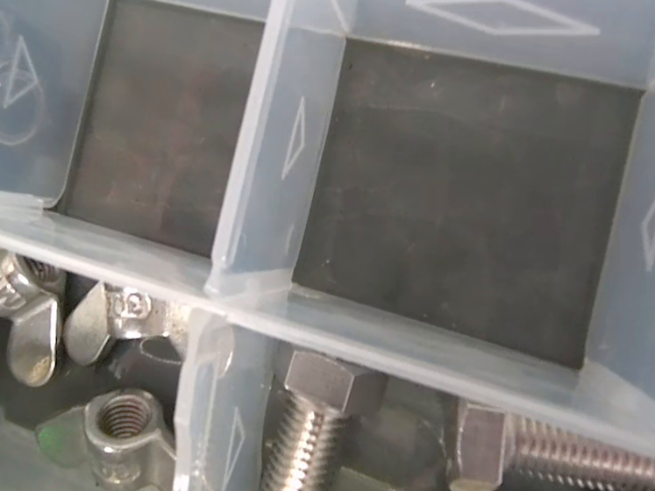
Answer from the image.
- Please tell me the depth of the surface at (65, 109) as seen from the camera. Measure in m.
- around 0.161 m
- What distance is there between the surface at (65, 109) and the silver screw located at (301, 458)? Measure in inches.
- around 4.3 in
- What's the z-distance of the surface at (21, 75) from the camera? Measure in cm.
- around 14.1 cm
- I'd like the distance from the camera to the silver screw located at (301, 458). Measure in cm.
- around 13.6 cm
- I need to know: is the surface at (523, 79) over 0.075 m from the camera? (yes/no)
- yes
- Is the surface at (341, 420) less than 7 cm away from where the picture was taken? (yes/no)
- no
